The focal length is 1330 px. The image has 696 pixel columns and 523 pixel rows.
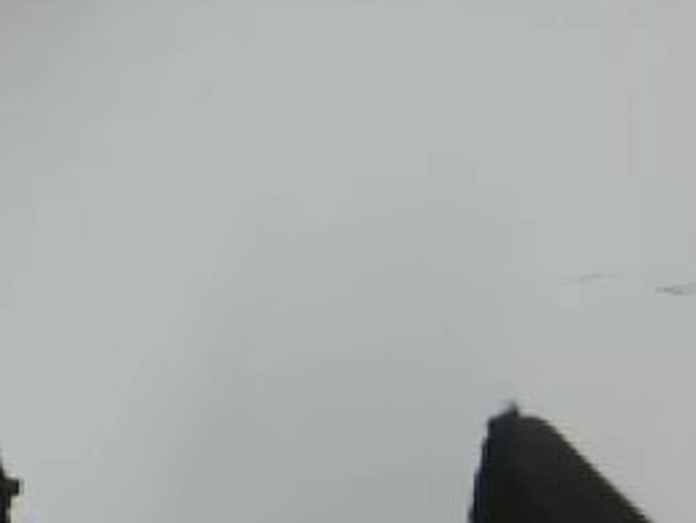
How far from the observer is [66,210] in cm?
38.8

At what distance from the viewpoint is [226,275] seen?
15.21 inches

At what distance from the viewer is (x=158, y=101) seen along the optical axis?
41.2 cm

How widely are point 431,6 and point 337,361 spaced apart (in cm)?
13.7

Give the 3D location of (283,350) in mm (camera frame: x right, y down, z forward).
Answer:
(-19, 25, 377)

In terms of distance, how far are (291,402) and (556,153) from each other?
123 millimetres

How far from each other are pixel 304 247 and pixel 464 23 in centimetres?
10.5

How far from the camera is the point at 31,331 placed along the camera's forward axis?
14.47 inches

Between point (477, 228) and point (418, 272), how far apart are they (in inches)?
0.99

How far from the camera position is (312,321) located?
38.3 centimetres

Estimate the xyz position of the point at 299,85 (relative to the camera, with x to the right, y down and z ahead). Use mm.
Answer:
(-16, -56, 423)

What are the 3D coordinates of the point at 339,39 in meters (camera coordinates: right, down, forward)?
(-0.003, -0.073, 0.435)

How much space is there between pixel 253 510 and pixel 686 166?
181 millimetres

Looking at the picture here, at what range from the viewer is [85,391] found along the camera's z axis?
362 millimetres

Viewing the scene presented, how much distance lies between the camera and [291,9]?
1.437ft

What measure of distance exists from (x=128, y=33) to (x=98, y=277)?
8.9 cm

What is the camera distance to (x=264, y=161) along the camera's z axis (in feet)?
1.337

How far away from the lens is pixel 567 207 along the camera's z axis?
0.417 m
